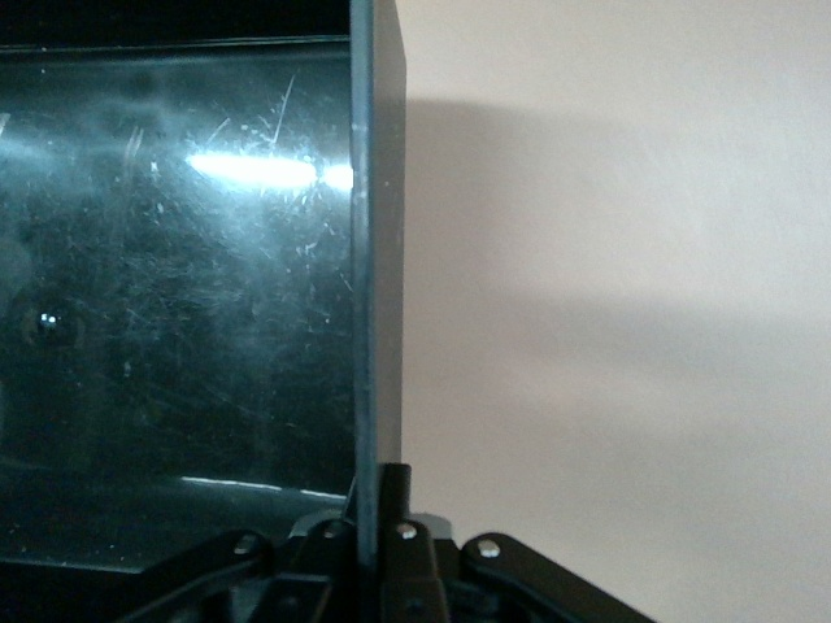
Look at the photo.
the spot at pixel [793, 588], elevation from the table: 0.0 inches.
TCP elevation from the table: 4.0 inches.
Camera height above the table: 9.9 inches.
